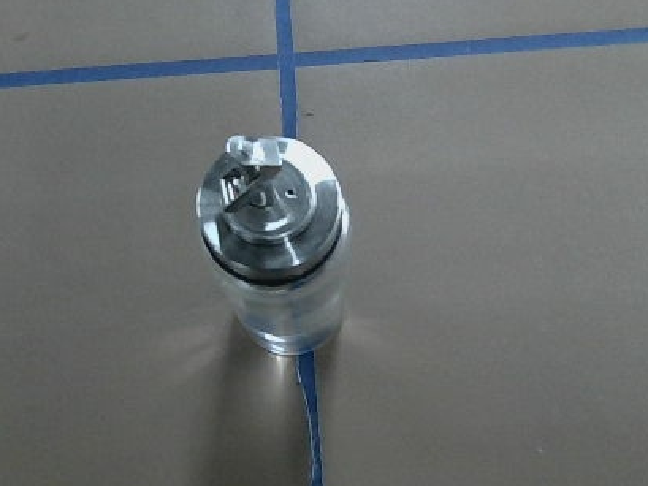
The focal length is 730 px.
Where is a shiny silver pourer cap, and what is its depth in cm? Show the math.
Position in the image: (266, 203)
Endpoints: (197, 210), (341, 210)
Size in pixels = 341 - 197 = 144 px
Physical size ≈ 5.1 cm
Depth = focal length × physical size / size in pixels = 730 × 5.1 / 144 = 25.9 cm
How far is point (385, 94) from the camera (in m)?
0.452
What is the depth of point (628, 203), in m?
0.432
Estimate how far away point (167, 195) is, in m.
0.435
